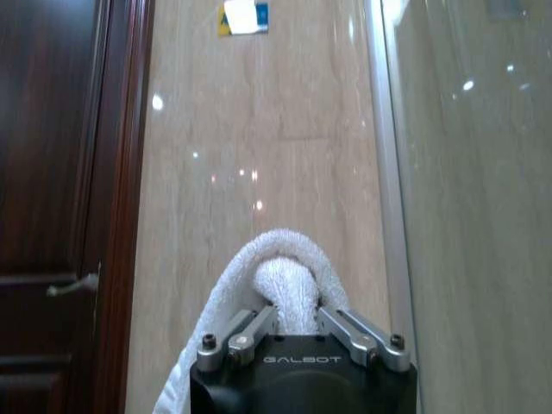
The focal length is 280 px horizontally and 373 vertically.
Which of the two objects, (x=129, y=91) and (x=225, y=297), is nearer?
(x=225, y=297)

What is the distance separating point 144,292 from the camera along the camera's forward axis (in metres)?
0.554

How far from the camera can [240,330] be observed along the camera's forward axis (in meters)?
0.146

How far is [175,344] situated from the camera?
0.534 meters

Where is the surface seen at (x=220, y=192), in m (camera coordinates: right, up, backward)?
(-0.120, 0.026, -0.589)

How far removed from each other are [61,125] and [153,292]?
47.5 cm

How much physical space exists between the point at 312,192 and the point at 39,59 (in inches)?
31.93

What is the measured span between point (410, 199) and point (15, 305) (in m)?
0.889

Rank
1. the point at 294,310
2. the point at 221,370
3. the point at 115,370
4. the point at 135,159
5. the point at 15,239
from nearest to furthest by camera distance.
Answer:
the point at 221,370, the point at 294,310, the point at 115,370, the point at 135,159, the point at 15,239

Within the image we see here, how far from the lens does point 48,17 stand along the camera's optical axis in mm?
801

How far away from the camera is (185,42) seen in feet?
2.185

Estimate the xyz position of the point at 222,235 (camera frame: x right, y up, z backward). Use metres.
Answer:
(-0.111, -0.041, -0.571)

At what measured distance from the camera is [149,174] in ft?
1.977

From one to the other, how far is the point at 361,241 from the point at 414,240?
96 mm

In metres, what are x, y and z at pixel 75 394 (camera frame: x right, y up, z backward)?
(-0.445, -0.307, -0.615)

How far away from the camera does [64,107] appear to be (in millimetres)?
751

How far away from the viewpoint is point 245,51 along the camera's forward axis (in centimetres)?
65.4

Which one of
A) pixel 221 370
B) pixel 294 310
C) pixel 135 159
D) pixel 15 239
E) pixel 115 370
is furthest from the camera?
pixel 15 239

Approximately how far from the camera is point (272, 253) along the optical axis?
197 mm

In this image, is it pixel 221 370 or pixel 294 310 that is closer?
pixel 221 370

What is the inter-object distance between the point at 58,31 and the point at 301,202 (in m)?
0.787

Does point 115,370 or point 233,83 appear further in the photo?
point 233,83

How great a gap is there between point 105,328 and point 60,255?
264 millimetres
